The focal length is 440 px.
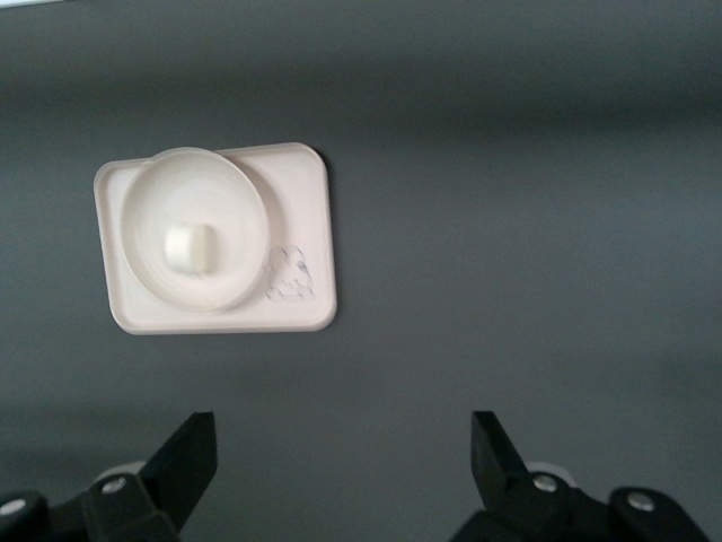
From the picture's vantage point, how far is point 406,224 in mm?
510

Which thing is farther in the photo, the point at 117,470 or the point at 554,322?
the point at 117,470

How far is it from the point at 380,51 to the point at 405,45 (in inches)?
1.12

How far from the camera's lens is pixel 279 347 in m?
0.553

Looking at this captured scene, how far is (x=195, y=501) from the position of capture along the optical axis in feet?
0.444

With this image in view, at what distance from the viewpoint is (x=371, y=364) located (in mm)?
537

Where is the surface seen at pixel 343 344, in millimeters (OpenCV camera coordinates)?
(-25, 89, 540)

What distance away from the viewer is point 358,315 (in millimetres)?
532

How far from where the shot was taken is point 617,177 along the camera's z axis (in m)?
0.469

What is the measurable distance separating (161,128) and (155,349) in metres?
0.288

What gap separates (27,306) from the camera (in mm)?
605

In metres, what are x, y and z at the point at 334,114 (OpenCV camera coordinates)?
(-0.034, -0.184, 0.508)

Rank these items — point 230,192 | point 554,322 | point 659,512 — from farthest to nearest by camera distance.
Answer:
1. point 230,192
2. point 554,322
3. point 659,512

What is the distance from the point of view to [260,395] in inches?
22.27

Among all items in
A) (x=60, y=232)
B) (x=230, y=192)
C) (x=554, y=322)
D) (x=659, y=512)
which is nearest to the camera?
(x=659, y=512)

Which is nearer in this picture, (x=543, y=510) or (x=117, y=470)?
(x=543, y=510)

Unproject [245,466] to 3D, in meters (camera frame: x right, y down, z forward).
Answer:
(-0.158, 0.259, 0.580)

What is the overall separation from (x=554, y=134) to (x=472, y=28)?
147 mm

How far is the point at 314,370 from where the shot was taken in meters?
0.550

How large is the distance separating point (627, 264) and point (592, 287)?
44 millimetres

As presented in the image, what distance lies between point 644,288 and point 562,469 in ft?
0.760

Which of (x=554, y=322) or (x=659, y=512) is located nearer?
(x=659, y=512)

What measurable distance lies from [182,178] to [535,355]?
0.479 metres
